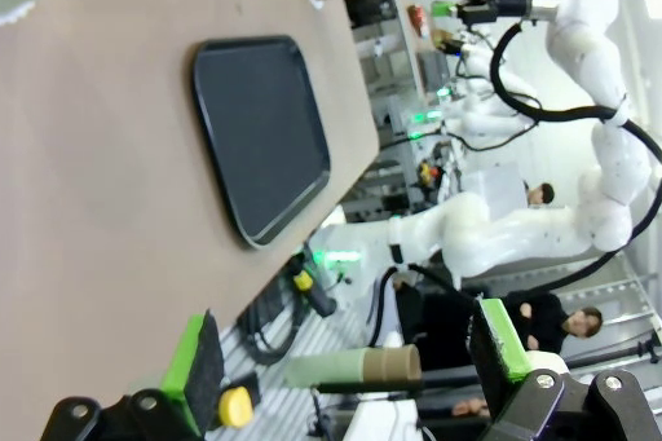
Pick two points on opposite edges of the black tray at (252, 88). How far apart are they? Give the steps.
Real span ≈ 26.0 cm
Opposite edges: (237, 39), (289, 220)
Span in pixels = √((289 − 237)² + (220 − 39)²) = 188 px
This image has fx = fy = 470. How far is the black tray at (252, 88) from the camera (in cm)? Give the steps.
Depth = focal length × real span ÷ span in pixels = 470 × 26.0 ÷ 188 = 65.0 cm
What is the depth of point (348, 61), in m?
1.11
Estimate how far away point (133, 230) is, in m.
0.40
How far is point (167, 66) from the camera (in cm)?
47.9
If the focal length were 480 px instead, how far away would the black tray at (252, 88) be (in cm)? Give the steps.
Depth = focal length × real span ÷ span in pixels = 480 × 26.0 ÷ 188 = 66.4 cm
